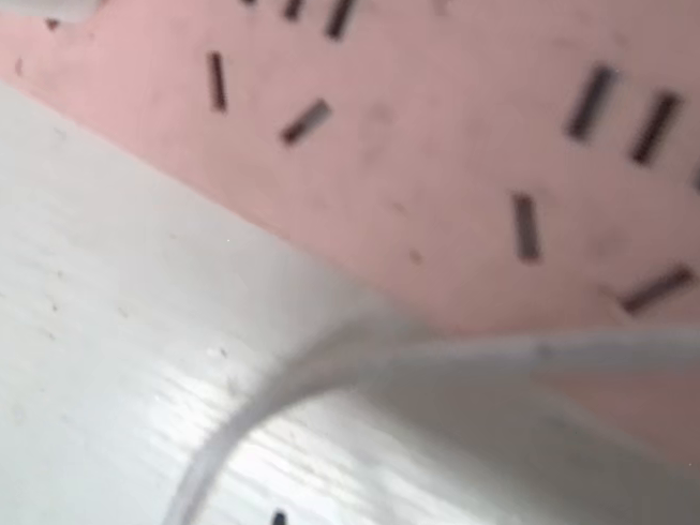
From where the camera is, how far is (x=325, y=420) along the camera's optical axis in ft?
0.426

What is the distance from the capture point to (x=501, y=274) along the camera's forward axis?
8.9cm

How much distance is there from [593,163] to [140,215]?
3.18 inches

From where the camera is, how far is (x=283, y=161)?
0.306 ft

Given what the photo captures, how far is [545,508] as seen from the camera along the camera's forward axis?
12.2cm

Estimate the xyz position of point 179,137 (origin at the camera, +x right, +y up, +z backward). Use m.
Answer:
(-0.024, 0.016, -0.097)

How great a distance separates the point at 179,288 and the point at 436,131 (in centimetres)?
6.5

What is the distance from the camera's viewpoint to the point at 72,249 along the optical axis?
0.454ft

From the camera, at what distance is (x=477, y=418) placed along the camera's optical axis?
12.3 cm

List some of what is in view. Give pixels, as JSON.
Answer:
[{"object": "thin white cable", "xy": [607, 353]}]

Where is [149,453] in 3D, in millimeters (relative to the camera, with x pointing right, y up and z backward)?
(-40, -35, -142)

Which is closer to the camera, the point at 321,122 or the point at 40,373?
the point at 321,122

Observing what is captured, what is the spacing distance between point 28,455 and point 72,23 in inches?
3.77

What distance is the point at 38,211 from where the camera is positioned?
139 millimetres

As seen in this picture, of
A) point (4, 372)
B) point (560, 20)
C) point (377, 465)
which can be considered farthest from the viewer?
point (4, 372)

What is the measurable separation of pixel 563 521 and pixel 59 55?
0.328 feet

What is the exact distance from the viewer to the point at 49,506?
15.2 centimetres

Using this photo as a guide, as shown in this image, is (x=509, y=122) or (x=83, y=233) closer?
(x=509, y=122)
